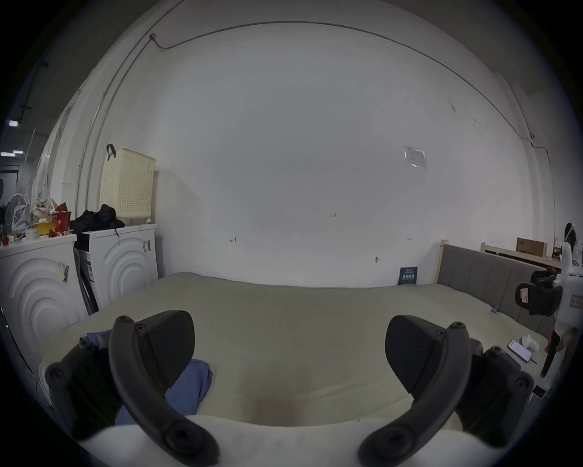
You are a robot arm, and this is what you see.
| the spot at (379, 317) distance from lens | 0.66 m. |
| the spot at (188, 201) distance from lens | 1.07 m. |
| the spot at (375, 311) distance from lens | 0.73 m. |
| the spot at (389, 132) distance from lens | 1.01 m. |
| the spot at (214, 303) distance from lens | 0.74 m. |
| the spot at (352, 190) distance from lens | 1.05 m. |
